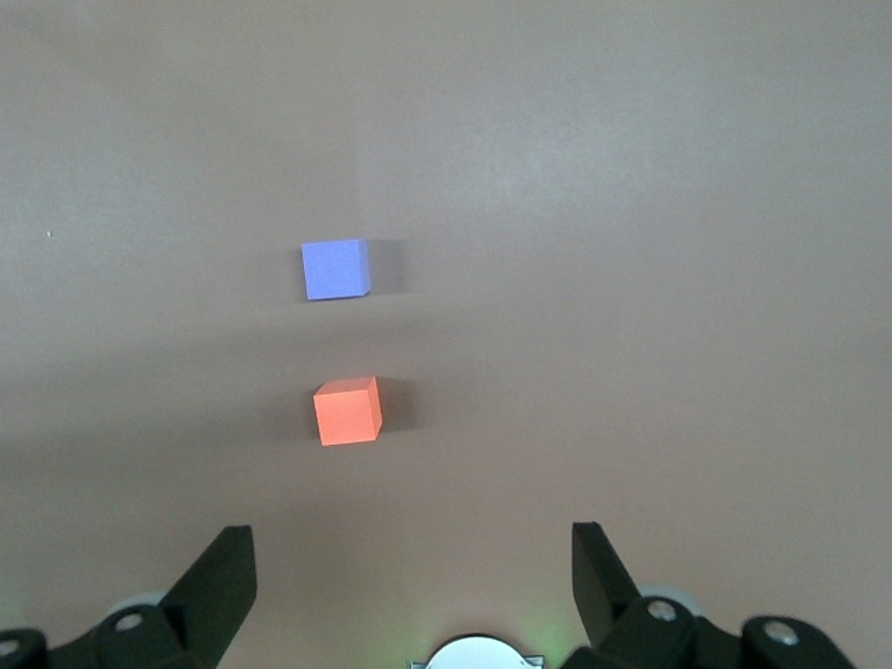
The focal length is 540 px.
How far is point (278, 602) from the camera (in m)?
0.72
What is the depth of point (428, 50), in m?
0.59
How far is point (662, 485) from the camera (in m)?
0.68
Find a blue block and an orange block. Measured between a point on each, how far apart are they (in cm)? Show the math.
Blue block: pixel (336, 265), depth: about 57.3 cm
Orange block: pixel (349, 404), depth: about 60.5 cm
Difference in the image plane: about 15.2 cm
Depth difference = 60.5 - 57.3 = 3.2 cm
Total distance = sqrt(difference in the image plane^2 + depth difference^2) = sqrt(15.2^2 + 3.2^2) = 15.5 cm
